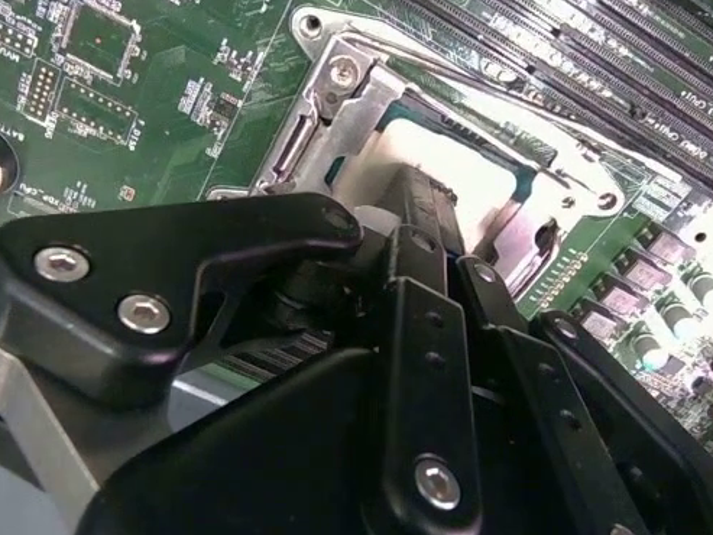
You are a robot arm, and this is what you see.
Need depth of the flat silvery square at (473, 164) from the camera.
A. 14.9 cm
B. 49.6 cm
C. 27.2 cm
A.
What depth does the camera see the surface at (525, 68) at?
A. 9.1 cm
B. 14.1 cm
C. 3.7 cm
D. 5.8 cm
B.
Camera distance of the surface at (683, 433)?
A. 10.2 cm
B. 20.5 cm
A.
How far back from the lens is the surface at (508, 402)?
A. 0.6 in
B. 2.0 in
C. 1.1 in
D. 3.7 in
D.
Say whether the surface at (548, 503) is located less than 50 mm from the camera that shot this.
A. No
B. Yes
A.
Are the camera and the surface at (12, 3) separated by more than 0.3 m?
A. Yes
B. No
B.
